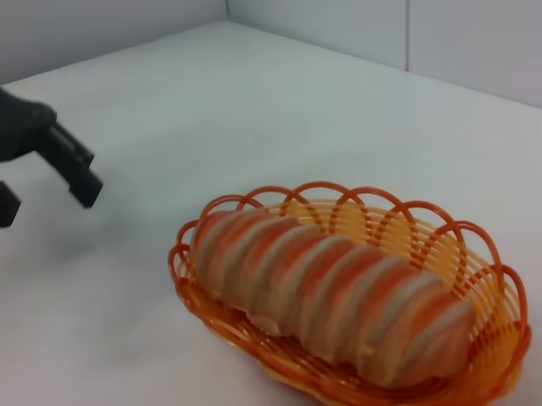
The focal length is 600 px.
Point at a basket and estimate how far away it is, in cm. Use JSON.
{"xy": [438, 250], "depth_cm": 32.1}
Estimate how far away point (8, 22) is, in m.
0.835
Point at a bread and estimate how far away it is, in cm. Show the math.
Location: (356, 305)
Opposite edges: (305, 347), (353, 245)
Size in the image = sqrt((353 - 305)^2 + (347 - 245)^2) = 113 px
Actual size ≈ 5.4 cm
Depth = focal length * actual size / size in the image = 600 * 5.4 / 113 = 28.7 cm
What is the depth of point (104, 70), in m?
0.826
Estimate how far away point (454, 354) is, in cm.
26.3
